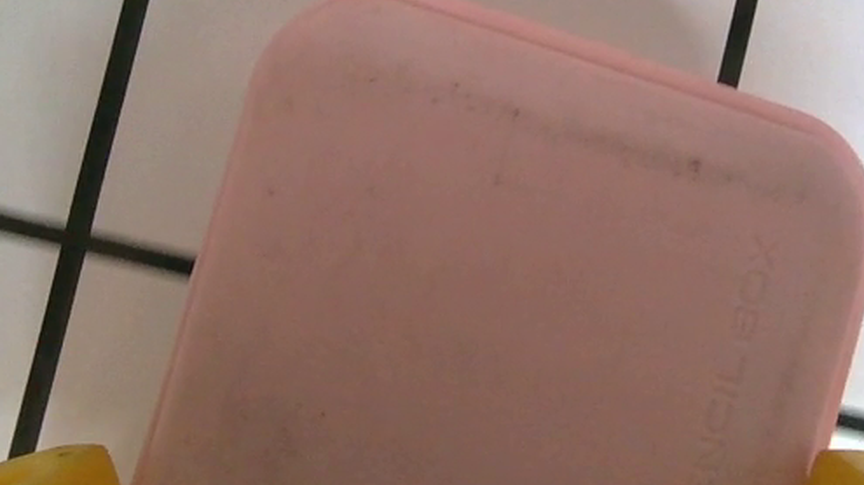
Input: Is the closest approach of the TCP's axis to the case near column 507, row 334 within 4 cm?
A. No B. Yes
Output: B
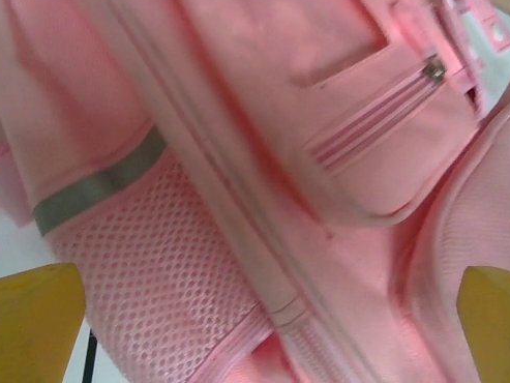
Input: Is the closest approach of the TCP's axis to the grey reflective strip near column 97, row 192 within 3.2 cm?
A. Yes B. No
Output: B
